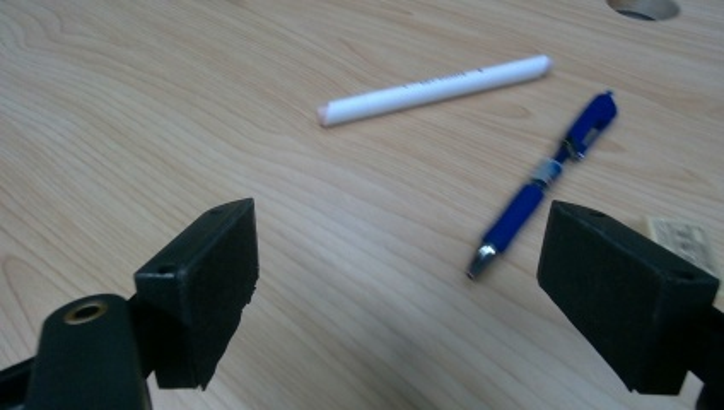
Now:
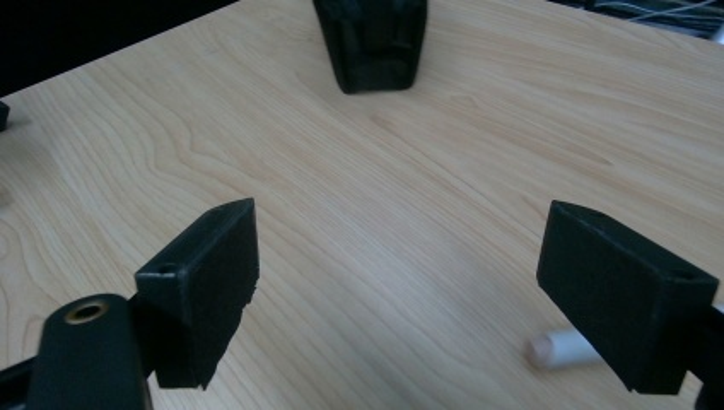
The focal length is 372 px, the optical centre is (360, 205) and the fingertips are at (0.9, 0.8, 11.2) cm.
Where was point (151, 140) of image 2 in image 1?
[20, 27]
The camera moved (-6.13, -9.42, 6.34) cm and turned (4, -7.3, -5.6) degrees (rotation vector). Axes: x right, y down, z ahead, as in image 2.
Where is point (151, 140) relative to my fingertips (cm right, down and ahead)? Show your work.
Match in image 1: (20, 27)
Lens distortion: small
Corrected for the turn = (20, 27) rotated by (-4, 7.3, 5.6) degrees = (121, 47)
Disparity in y = 47 - 140 = -93 px
Pixels from centre = 47 - 205 = -158 px
Depth = (focal length * move down - pixels from centre * move ahead) / disparity = (372 * (-9.42) - (-158) * 6.34) / (-93) = (-3504.24 - (-1001.72)) / (-93) = -2502.52 / (-93) = 26.9 cm
Right of the camera: about -15.3 cm
Down from the camera: about -4.7 cm
From the fingertips = (right, down, depth) - fingertips = (-15.3, -4.7, 26.9) - (0.9, 0.8, 11.2) = (-16.2, -5.5, 15.7) cm
Between the fingers? no
